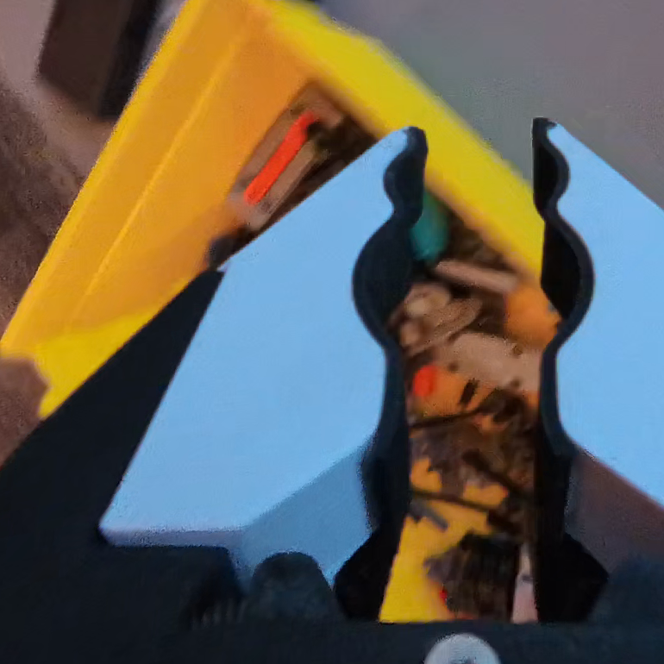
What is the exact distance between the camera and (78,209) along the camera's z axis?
1.028 ft

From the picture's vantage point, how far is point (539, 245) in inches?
8.54

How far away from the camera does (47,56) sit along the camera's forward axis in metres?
0.43

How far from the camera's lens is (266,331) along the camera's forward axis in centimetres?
9.0

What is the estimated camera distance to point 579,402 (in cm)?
7.4

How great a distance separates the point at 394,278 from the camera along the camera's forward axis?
10.7 cm

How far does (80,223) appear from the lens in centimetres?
31.6

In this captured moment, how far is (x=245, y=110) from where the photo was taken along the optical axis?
313 millimetres

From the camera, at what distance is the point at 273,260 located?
0.10 m
